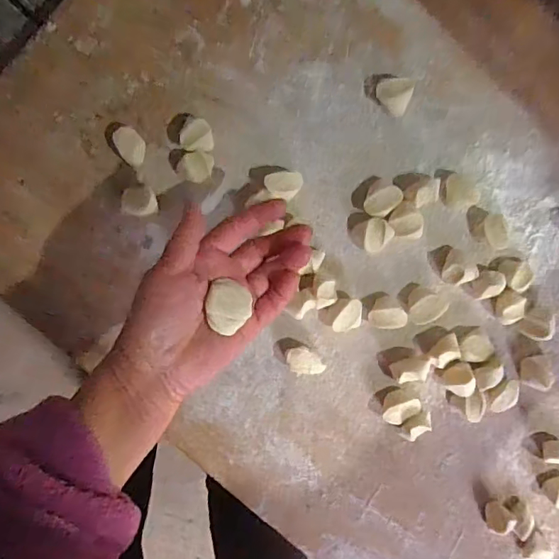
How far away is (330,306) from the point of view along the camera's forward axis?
439 millimetres

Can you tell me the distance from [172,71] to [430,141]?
0.220 m

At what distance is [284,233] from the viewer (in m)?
0.376

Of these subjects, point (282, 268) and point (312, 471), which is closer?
point (282, 268)

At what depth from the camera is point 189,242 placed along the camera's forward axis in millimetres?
343

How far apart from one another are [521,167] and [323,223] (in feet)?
0.563

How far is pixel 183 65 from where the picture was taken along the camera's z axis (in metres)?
0.419

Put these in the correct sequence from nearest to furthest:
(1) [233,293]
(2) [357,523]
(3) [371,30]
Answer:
1. (1) [233,293]
2. (3) [371,30]
3. (2) [357,523]

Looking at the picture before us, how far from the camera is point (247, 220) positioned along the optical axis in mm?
373

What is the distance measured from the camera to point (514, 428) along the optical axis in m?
0.452

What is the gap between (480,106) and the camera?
16.59 inches

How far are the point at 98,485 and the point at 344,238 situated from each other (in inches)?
10.31

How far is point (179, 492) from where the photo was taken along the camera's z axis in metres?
1.185

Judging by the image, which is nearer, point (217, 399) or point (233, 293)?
point (233, 293)

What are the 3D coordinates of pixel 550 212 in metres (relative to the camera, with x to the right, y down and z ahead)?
(0.229, -0.057, 0.434)

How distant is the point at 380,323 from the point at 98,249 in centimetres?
24.4

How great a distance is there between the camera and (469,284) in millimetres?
443

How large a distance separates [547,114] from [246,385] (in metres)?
0.339

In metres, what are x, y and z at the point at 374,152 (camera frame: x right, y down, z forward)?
(0.079, -0.106, 0.428)

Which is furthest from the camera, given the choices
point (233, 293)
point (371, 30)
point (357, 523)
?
point (357, 523)

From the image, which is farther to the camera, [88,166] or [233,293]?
[88,166]

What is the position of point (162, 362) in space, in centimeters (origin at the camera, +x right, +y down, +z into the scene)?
(-7.5, 5.3, 32.5)

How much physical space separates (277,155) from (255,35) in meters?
0.097
